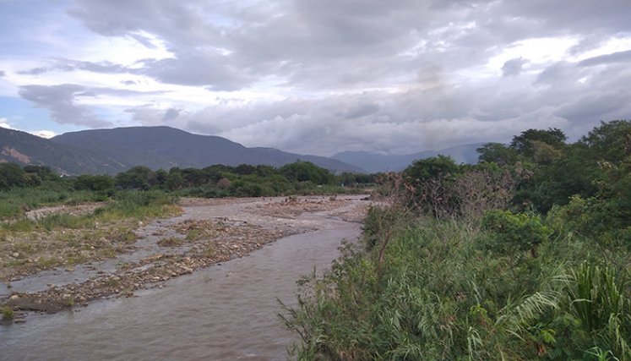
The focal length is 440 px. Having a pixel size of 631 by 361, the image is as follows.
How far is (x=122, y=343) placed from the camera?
770 cm

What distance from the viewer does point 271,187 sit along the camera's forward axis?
57531 millimetres

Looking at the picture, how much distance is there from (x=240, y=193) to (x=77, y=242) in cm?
3581

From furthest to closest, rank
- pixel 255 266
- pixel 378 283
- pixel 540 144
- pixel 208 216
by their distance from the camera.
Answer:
pixel 540 144
pixel 208 216
pixel 255 266
pixel 378 283

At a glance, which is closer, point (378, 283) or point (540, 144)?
point (378, 283)

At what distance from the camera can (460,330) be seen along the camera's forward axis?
5023 mm

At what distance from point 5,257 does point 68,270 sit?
2550 millimetres

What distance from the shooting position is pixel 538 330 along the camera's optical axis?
4781mm

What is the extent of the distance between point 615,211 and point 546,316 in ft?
6.72

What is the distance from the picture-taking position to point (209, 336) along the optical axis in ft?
26.6

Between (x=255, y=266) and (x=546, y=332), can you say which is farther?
(x=255, y=266)

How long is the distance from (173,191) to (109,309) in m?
46.0

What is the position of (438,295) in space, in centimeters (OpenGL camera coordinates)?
(168, -157, -606)

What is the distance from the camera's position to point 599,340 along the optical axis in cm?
430

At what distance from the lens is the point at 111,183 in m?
54.4

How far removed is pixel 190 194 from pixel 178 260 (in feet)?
128

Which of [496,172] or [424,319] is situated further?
[496,172]

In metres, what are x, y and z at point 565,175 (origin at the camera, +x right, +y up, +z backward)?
(7.97, 0.16, -14.16)

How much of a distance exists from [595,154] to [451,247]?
8204mm

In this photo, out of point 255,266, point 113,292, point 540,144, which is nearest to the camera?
point 113,292

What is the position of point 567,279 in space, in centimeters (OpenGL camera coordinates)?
(308, -121, -543)

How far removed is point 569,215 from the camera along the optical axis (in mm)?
6840

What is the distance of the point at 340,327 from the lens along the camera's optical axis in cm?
564
